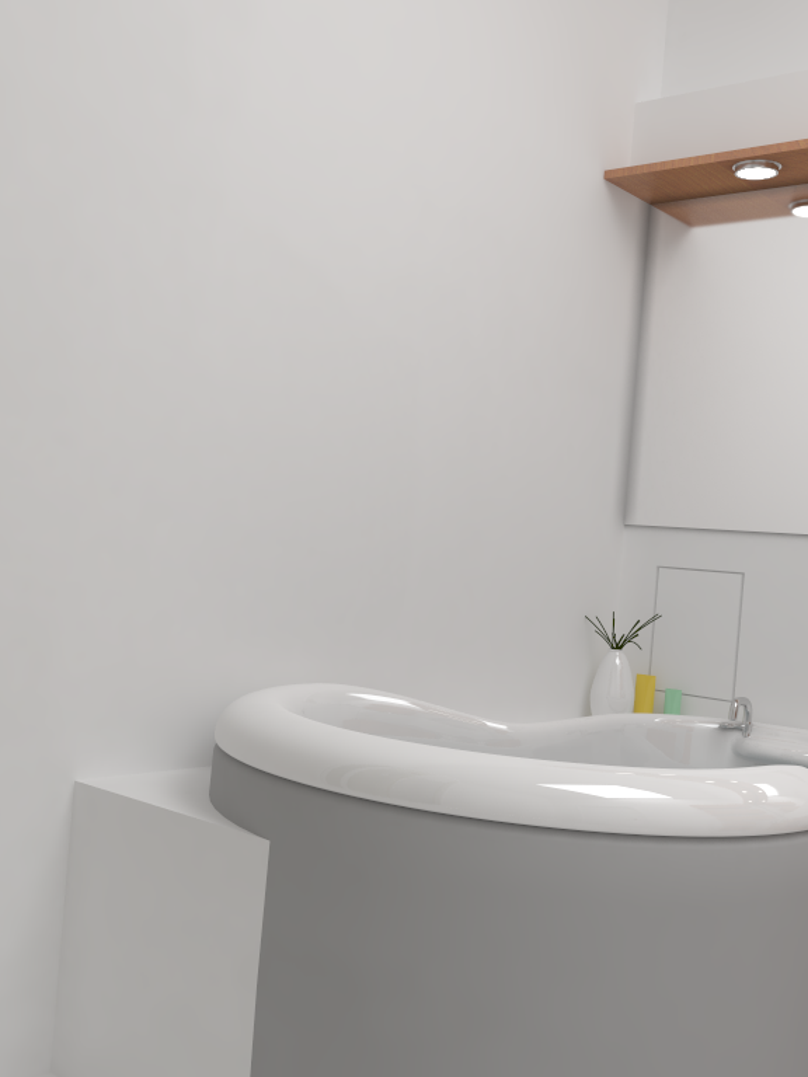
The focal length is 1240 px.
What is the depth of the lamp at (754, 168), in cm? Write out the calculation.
Opposite edges: (732, 169), (780, 169)
Actual size ~ 11.6 cm
Apparent size = 780 - 732 = 48 px
Depth = focal length * actual size / apparent size = 1240 * 11.6 / 48 = 299.7 cm
